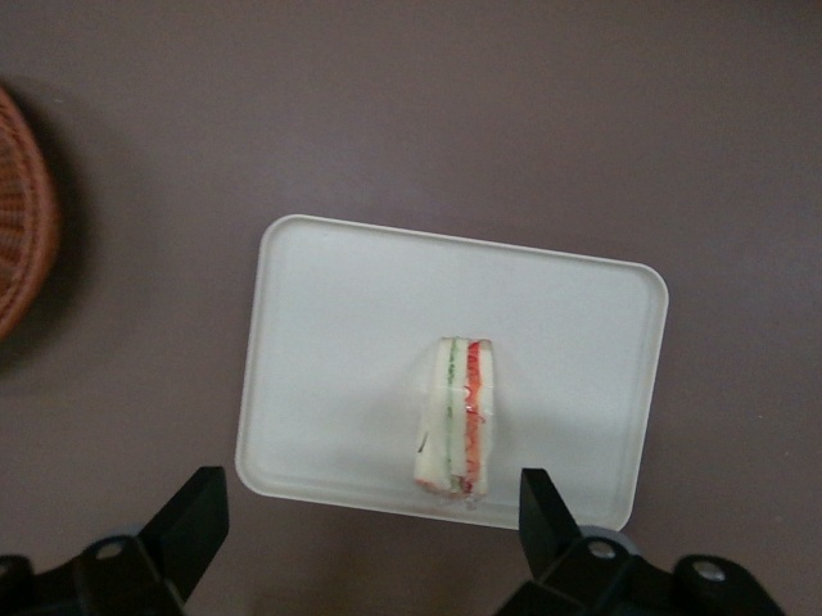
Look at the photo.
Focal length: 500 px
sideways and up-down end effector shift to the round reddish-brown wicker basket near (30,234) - Left 299 mm / up 77 mm.
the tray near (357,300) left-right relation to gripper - Left.
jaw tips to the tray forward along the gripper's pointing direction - 307 mm.
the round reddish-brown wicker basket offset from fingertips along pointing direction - 257 mm.
